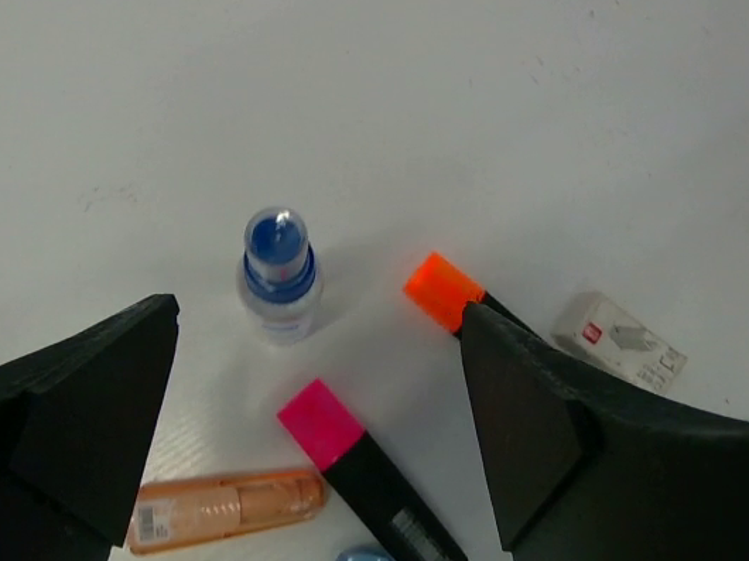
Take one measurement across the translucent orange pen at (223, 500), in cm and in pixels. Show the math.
Real size ≈ 2.6 cm
Endpoints: (219, 475), (229, 537)
Size in the image = √((229 − 219)² + (537 − 475)²) = 63 px
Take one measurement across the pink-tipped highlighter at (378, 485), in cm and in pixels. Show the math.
Real size ≈ 2.6 cm
Endpoints: (352, 507), (399, 469)
Size in the image = √((399 − 352)² + (507 − 469)²) = 60 px
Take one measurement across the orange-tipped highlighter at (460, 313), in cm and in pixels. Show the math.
Real size ≈ 2.7 cm
Endpoints: (447, 329), (483, 287)
Size in the image = √((483 − 447)² + (329 − 287)²) = 55 px
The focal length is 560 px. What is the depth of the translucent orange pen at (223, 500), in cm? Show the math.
Distance from the camera = focal length × real size ÷ size in the image = 560 × 2.6 ÷ 63 = 23.1 cm
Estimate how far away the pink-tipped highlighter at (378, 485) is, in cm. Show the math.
Distance from the camera = focal length × real size ÷ size in the image = 560 × 2.6 ÷ 60 = 24.3 cm
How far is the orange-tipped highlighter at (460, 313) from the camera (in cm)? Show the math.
Distance from the camera = focal length × real size ÷ size in the image = 560 × 2.7 ÷ 55 = 27.5 cm
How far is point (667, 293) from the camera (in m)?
0.292
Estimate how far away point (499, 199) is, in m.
0.298
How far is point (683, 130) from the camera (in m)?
0.320
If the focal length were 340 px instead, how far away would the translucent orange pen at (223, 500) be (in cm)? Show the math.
Distance from the camera = focal length × real size ÷ size in the image = 340 × 2.6 ÷ 63 = 14.0 cm
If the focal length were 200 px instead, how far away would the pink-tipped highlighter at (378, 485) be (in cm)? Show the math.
Distance from the camera = focal length × real size ÷ size in the image = 200 × 2.6 ÷ 60 = 8.7 cm
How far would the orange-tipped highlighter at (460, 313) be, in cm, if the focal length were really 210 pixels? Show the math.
Distance from the camera = focal length × real size ÷ size in the image = 210 × 2.7 ÷ 55 = 10.3 cm
